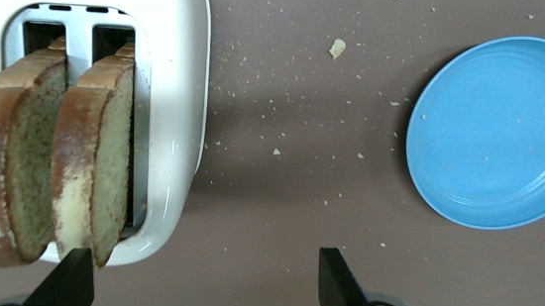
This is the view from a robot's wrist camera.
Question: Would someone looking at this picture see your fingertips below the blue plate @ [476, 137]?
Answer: yes

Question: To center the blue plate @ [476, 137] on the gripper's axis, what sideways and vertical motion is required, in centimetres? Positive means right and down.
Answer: 26.5, -1.5

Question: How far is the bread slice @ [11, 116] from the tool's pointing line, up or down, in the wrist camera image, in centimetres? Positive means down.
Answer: -5.9

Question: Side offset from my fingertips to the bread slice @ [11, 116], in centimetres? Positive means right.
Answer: -9.1

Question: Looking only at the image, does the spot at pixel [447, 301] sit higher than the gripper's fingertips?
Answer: no

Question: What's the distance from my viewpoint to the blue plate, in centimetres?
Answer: 39.8

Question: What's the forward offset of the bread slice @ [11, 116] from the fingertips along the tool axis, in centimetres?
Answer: 1.6

